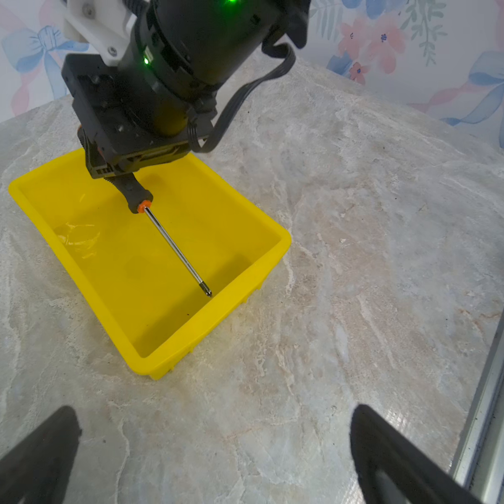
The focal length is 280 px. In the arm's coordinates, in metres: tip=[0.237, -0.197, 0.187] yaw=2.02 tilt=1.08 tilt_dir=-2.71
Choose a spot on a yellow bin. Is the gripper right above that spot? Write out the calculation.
Yellow bin: at (152, 307)
Spot straight below the gripper: (208, 449)
Gap right in the image ≈ -0.061 m
Gap up in the image ≈ 0.120 m
Image right, in the arm's axes = (cos(yaw), sin(yaw)) = (cos(2.02), sin(2.02)) = (-0.434, 0.901)
Image up, in the arm's axes = (-sin(yaw), cos(yaw)) = (-0.901, -0.434)
Move = gap right · image right + gap up · image up = -0.061 · (-0.434, 0.901) + 0.120 · (-0.901, -0.434) = (-0.082, -0.107) m
Target = tip + move = (0.237, -0.197) + (-0.082, -0.107) = (0.155, -0.304) m
Length of the move = √((-0.082)² + (-0.107)²) = 0.135 m
Lined up (within 0.02 m)? 0.135 ≥ 0.02, so no
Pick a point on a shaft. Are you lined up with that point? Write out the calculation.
Shaft: at (149, 212)
Spot straight below the gripper: (208, 449)
Gap right in the image ≈ -0.058 m
Gap up in the image ≈ 0.177 m
Image right, in the arm's axes = (cos(yaw), sin(yaw)) = (cos(2.02), sin(2.02)) = (-0.434, 0.901)
Image up, in the arm's axes = (-sin(yaw), cos(yaw)) = (-0.901, -0.434)
Move = gap right · image right + gap up · image up = -0.058 · (-0.434, 0.901) + 0.177 · (-0.901, -0.434) = (-0.134, -0.129) m
Target = tip + move = (0.237, -0.197) + (-0.134, -0.129) = (0.103, -0.326) m
Length of the move = √((-0.134)² + (-0.129)²) = 0.186 m
Lined up (within 0.02 m)? 0.186 ≥ 0.02, so no
